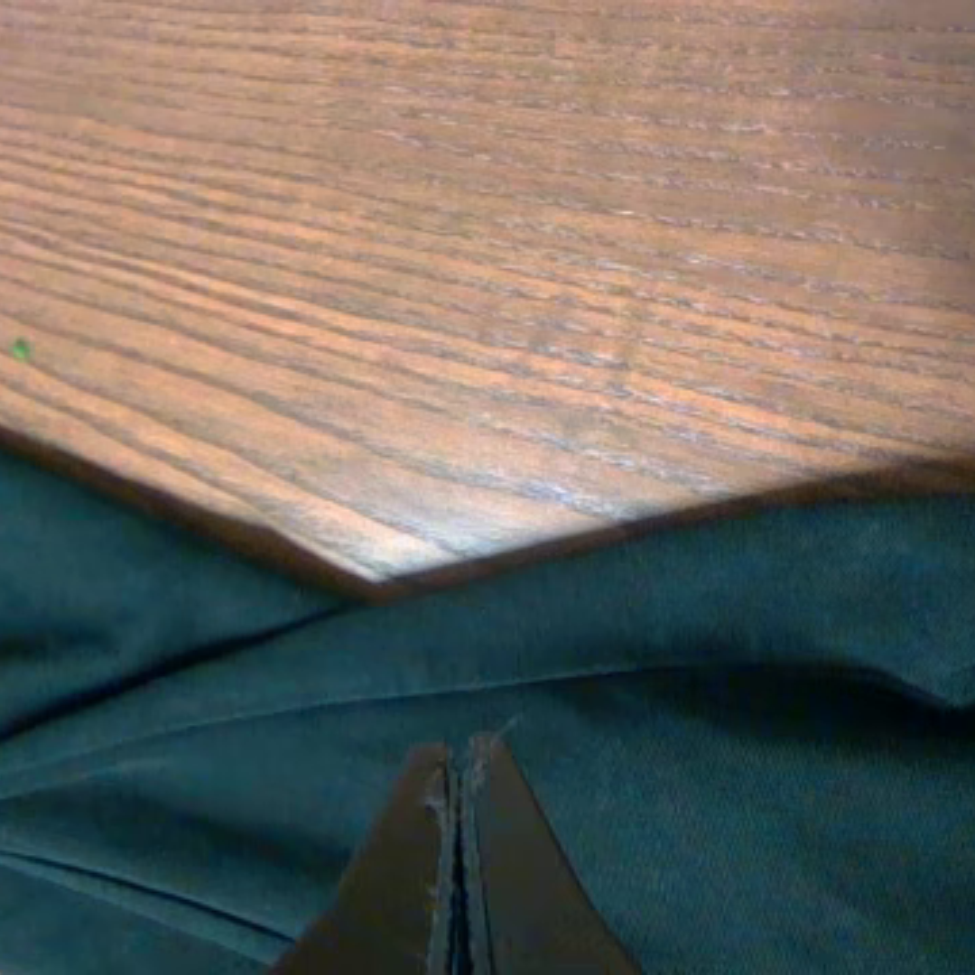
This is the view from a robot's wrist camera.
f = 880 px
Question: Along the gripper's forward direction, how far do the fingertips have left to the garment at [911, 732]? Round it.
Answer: approx. 9 cm

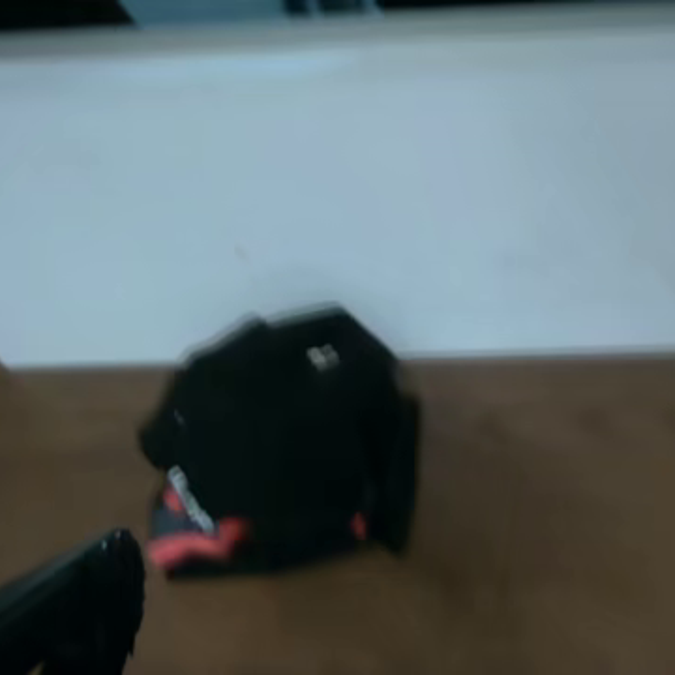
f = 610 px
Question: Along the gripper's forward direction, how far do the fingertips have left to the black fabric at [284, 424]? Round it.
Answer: approx. 36 cm

